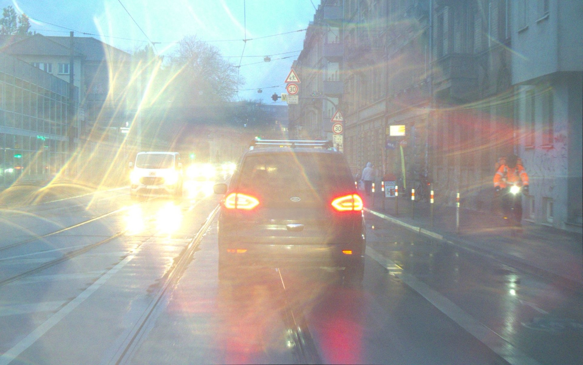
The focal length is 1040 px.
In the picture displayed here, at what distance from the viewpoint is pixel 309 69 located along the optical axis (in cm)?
5328

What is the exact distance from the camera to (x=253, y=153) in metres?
12.0

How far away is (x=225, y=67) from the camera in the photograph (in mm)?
53223

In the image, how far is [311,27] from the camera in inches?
2085

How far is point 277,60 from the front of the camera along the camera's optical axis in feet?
175

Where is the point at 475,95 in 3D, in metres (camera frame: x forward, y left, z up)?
(32.50, -5.83, 2.57)

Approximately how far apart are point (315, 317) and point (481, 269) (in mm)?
10200

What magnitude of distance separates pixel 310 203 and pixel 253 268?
98cm

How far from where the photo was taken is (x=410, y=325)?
11700 mm

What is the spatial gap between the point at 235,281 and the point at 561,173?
47.3ft

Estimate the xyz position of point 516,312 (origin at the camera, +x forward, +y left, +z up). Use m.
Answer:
(21.06, -4.59, -2.68)

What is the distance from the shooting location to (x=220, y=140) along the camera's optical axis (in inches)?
470

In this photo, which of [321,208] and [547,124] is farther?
[547,124]

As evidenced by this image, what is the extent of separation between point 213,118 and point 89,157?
69.3 meters

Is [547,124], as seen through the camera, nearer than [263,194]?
No

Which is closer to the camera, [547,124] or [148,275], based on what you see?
[148,275]

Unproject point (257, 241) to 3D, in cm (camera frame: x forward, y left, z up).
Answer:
(1185, 37, -70)

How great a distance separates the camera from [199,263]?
1182cm

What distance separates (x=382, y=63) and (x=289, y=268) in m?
46.5

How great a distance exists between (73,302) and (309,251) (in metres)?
2.70

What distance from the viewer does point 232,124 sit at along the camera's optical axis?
11.9 m
